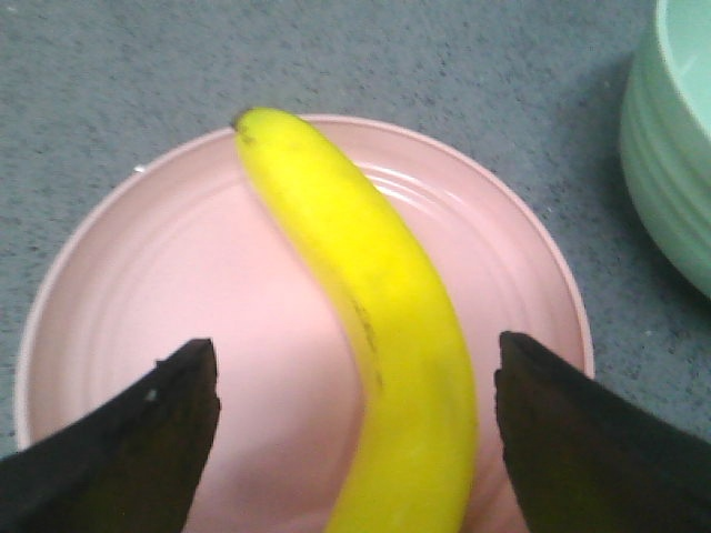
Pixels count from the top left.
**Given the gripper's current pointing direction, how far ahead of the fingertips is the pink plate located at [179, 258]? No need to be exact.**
About 12 cm

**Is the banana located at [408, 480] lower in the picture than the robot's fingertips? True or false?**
True

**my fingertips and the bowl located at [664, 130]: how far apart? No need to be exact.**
About 15 cm

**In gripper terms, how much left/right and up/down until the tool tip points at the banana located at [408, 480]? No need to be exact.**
2 cm right, then 4 cm down

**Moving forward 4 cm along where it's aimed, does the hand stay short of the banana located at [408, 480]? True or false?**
False

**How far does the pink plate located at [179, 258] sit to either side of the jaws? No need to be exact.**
7 cm left

